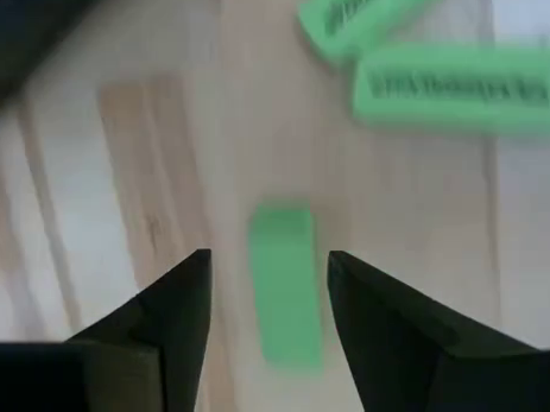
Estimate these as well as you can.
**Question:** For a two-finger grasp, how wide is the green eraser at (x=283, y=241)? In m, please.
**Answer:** I'd put it at 0.022 metres.

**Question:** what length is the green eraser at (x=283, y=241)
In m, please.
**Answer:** I'd put the green eraser at (x=283, y=241) at 0.059 metres.

